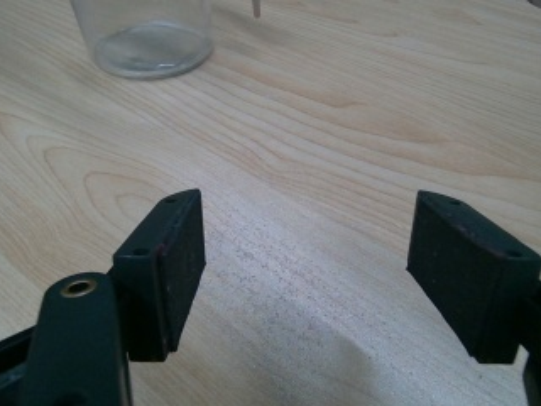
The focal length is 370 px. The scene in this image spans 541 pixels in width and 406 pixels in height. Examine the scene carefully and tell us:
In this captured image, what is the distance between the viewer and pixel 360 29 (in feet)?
0.897

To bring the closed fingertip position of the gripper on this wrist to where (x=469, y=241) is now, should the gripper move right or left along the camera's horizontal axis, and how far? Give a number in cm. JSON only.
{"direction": "right", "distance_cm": 3.0}

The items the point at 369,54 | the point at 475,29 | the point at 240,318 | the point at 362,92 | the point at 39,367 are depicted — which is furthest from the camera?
the point at 475,29

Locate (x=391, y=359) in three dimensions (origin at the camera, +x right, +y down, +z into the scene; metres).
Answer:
(0.040, 0.052, 0.121)

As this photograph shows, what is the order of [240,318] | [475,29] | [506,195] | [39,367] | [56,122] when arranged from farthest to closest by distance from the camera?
[475,29], [56,122], [506,195], [240,318], [39,367]

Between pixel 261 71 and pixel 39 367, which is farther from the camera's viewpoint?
pixel 261 71

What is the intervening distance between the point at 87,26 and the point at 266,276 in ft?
0.562

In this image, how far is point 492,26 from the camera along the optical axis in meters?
0.286

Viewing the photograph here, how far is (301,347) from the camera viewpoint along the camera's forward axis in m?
0.123

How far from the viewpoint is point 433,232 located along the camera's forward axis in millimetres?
88

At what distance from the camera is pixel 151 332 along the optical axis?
71 millimetres

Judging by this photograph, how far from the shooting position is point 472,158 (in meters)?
0.186

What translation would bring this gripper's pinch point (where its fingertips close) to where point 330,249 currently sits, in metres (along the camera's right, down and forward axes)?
(0.014, 0.012, 0.036)

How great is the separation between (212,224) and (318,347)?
65mm

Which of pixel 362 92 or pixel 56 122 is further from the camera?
pixel 362 92

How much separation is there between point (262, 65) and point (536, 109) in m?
0.169

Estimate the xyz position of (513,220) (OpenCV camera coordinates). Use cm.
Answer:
(10.8, 0.8, 16.1)

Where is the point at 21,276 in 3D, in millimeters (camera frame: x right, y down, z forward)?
(-92, 27, 137)

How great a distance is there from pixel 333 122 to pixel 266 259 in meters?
0.094

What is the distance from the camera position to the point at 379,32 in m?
0.271

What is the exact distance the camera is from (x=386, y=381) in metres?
0.117

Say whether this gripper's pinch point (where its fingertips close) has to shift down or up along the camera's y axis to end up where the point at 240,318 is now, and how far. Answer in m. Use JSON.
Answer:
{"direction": "down", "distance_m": 0.034}

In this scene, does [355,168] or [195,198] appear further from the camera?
[355,168]

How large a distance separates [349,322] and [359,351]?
0.40 inches

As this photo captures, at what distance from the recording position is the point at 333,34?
0.875 feet

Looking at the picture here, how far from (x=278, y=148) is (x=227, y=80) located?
6.7 cm

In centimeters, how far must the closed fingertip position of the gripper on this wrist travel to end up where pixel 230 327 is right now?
4.6
